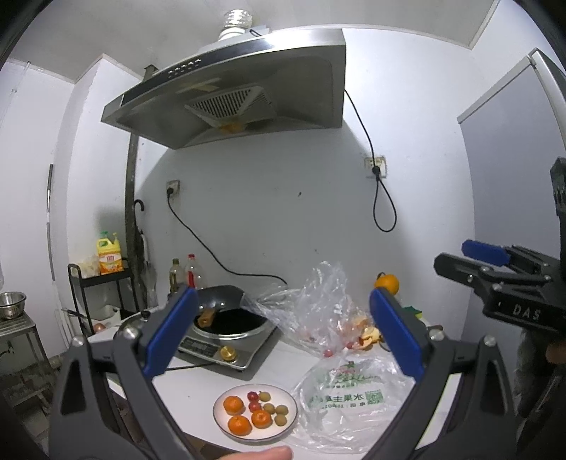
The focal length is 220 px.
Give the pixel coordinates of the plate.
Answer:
(226, 426)

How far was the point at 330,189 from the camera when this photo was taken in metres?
0.892

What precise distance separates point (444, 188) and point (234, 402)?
109.2 cm

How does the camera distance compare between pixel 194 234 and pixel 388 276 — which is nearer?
pixel 388 276

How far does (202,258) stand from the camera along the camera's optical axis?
102.4 centimetres

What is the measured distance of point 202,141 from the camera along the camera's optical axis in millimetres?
1010

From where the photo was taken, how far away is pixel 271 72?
0.519 metres

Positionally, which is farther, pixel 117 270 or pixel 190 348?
pixel 117 270

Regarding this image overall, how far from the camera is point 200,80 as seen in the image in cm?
49.6

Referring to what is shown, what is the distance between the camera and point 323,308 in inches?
24.18

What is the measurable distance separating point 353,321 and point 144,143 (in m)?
1.500

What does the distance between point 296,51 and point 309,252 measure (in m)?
0.745

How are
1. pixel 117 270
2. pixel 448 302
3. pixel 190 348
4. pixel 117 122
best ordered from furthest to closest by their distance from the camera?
pixel 117 270 > pixel 448 302 > pixel 117 122 > pixel 190 348

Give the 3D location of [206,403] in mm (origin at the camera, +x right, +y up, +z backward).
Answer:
(-180, -416, -367)

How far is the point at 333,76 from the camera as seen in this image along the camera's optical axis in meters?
0.504

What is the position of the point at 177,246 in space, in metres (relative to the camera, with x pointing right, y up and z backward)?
(-0.557, -0.091, -1.058)

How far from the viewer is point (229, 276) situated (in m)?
0.993

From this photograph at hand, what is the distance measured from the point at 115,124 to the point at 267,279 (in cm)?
95.7
